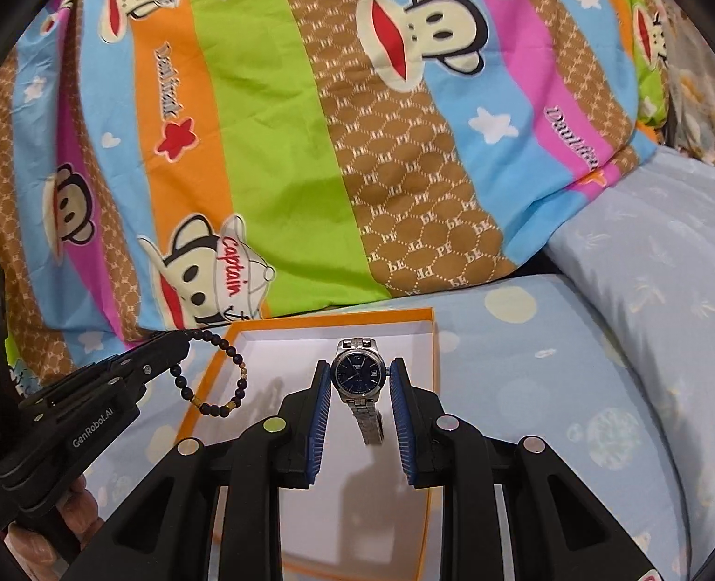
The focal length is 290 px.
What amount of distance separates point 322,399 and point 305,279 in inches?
10.44

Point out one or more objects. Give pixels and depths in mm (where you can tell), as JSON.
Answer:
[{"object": "pale blue pillow", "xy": [662, 288]}, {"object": "box", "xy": [431, 353]}, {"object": "silver watch", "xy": [356, 372], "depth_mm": 116}]

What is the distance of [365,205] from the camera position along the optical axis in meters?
0.330

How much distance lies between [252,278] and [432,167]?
0.262 m

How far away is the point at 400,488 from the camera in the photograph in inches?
6.00

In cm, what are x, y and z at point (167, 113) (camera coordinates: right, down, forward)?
(-28.7, -27.0, 30.4)

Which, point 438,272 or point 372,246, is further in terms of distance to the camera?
point 372,246

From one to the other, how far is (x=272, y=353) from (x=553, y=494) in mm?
270

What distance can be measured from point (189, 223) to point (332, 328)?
0.852 ft

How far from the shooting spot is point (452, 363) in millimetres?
218

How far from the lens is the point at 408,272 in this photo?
0.978ft

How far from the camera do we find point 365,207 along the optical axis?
330 mm

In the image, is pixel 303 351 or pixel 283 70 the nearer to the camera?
pixel 303 351

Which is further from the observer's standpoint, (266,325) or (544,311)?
(266,325)

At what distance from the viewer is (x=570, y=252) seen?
0.224 m

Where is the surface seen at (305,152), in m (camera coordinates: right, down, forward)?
(-0.064, -0.167, 0.318)

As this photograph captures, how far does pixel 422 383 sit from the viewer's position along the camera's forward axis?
0.214 m

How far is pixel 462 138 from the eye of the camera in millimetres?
302
